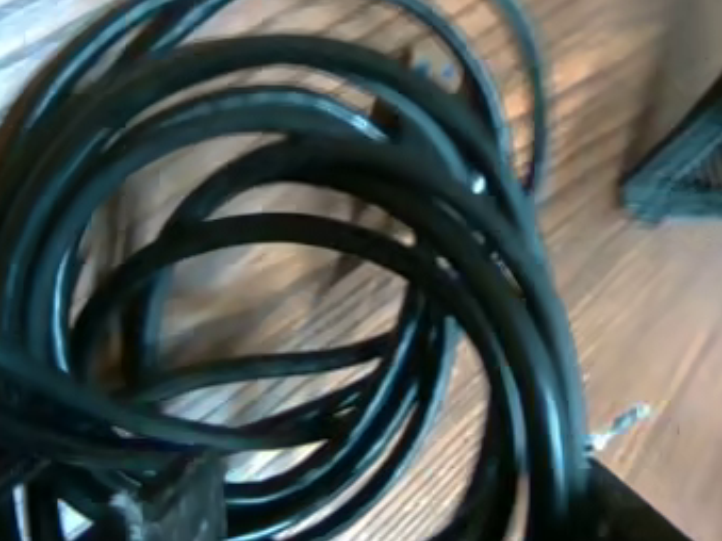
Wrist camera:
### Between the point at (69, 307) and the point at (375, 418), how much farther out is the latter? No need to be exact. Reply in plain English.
The front-to-back separation from the point at (69, 307) back to the point at (375, 418) is 30 mm.

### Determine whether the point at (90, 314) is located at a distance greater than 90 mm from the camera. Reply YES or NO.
YES

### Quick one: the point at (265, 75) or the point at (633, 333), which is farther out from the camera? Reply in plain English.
Checking the point at (633, 333) against the point at (265, 75), the farther from the camera turns out to be the point at (633, 333).

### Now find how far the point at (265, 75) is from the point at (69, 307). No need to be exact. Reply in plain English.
The point at (69, 307) and the point at (265, 75) are 59 mm apart.

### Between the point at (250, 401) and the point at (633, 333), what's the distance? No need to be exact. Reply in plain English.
The straight-line distance between the point at (250, 401) and the point at (633, 333) is 182 mm.

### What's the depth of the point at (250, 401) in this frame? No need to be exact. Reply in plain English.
The camera depth at the point at (250, 401) is 155 mm.

